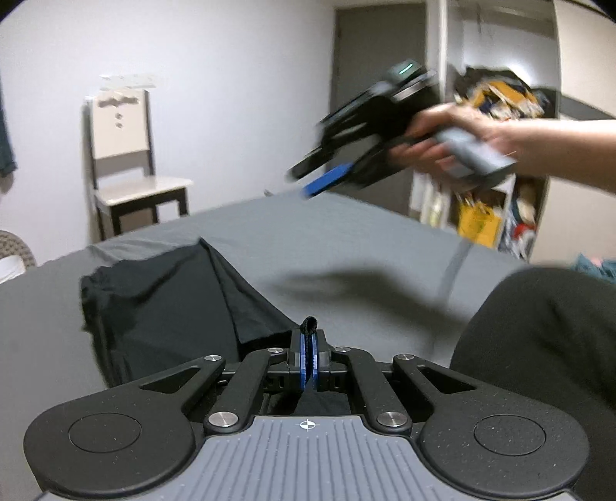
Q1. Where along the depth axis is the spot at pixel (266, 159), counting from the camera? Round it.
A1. 2.1 m

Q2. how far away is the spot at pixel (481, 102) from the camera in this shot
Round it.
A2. 2.1 m

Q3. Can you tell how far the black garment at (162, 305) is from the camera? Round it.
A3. 0.3 m

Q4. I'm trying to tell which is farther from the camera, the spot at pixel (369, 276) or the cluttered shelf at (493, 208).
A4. the cluttered shelf at (493, 208)

